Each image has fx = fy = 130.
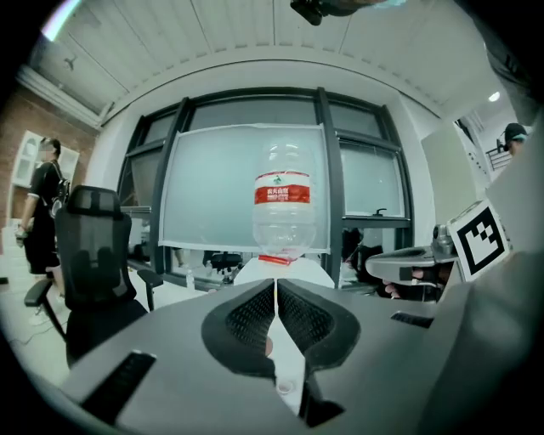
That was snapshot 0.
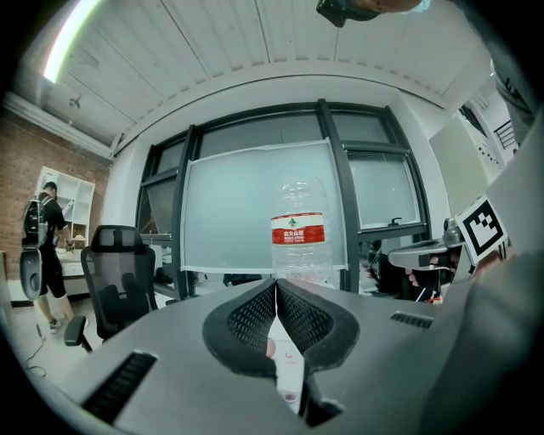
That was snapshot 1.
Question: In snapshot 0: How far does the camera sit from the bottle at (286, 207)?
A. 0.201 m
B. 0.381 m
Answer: B

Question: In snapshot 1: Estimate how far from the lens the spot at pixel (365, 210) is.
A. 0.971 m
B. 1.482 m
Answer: A

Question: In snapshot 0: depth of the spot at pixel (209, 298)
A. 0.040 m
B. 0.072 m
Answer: B

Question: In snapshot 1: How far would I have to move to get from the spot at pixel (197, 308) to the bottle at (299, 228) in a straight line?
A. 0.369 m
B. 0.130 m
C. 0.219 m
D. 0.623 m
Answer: A

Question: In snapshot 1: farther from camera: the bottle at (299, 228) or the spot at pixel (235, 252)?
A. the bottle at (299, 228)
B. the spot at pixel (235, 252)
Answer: B

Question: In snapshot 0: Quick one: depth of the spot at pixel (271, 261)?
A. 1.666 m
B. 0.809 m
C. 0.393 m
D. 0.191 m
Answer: C

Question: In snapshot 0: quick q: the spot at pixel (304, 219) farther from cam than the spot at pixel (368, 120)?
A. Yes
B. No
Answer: B

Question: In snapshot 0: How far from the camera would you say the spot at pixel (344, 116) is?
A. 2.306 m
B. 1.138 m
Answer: B

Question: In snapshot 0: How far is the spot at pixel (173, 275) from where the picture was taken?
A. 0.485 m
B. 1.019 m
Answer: B

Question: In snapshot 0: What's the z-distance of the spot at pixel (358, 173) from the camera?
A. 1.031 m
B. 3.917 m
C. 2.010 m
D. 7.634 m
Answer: A

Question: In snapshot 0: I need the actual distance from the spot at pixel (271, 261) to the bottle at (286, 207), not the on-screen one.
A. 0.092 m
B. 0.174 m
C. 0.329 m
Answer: B

